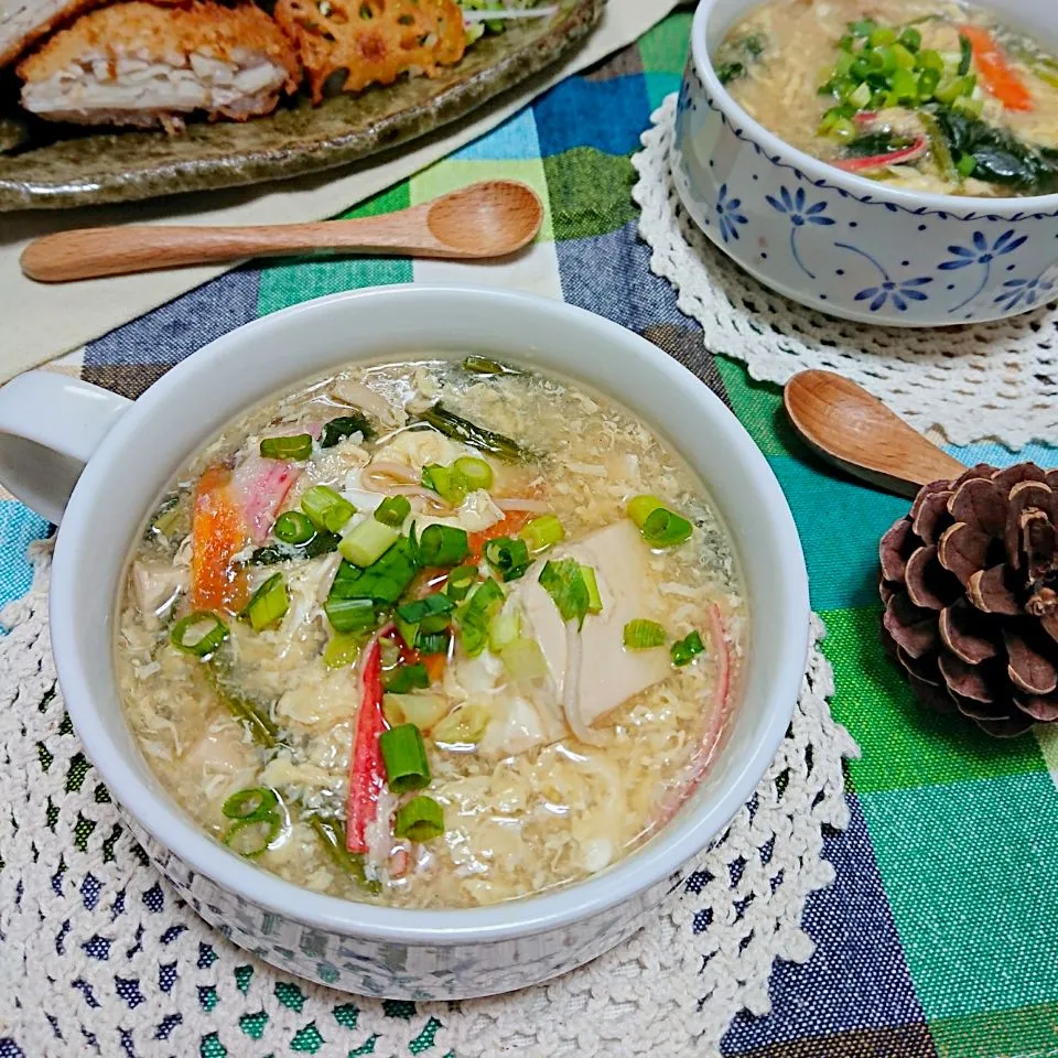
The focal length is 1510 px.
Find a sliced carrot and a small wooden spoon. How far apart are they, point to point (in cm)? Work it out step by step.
Sliced carrot: at (216, 546), depth ≈ 26.1 cm
Small wooden spoon: at (388, 233), depth ≈ 35.6 cm
Difference in the image plane ≈ 7.6 cm
Depth difference = 35.6 − 26.1 = 9.5 cm
Distance = √(difference in the image plane² + depth difference²) = √(7.6² + 9.5²) = 12.2 cm
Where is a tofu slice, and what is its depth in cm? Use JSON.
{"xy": [604, 627], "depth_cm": 25.2}
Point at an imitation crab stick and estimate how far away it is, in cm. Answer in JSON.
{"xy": [367, 749], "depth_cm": 24.0}
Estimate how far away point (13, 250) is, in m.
0.351
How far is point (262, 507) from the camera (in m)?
0.266
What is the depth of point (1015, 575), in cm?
27.2
